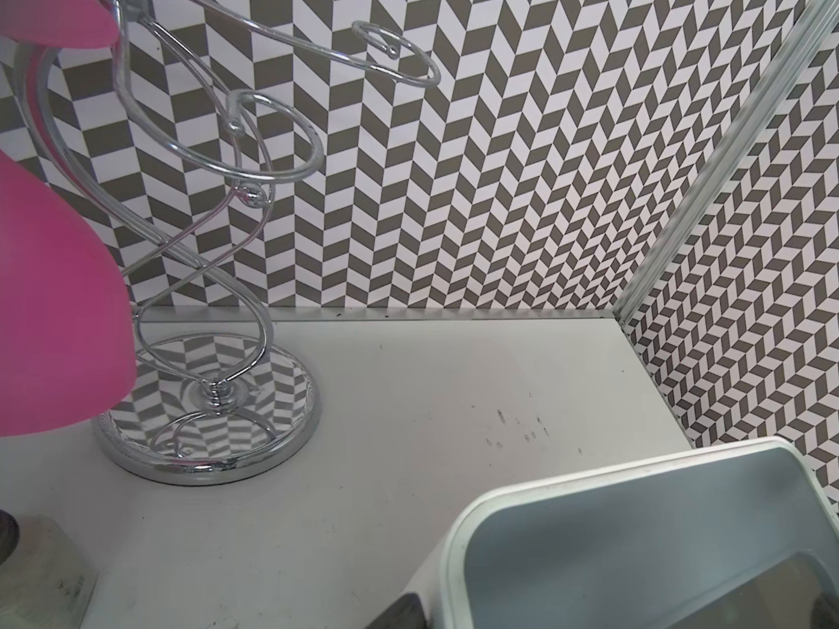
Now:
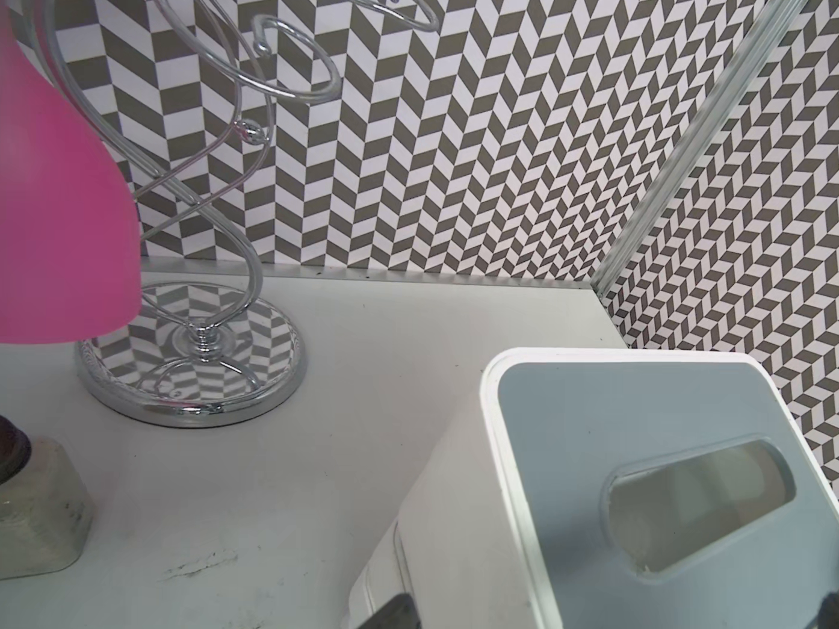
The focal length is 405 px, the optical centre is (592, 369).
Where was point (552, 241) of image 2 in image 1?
[572, 271]
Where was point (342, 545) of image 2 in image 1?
[348, 610]
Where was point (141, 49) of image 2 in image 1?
[160, 111]
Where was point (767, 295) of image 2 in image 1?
[798, 326]
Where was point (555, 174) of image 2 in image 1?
[575, 207]
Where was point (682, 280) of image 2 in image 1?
[707, 309]
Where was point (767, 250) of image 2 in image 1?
[798, 278]
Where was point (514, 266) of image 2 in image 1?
[534, 298]
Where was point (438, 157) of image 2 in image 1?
[455, 197]
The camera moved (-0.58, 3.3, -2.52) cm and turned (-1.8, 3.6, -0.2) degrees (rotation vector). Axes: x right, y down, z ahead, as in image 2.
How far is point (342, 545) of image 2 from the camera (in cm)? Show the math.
Match in image 1: (348, 610)
Lens distortion: small, but non-square pixels can throw off triangulation
Estimated depth ≈ 35.8 cm
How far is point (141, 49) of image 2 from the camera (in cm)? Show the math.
Match in image 1: (160, 111)
Lens distortion: small, but non-square pixels can throw off triangulation
Estimated depth ≈ 31.5 cm
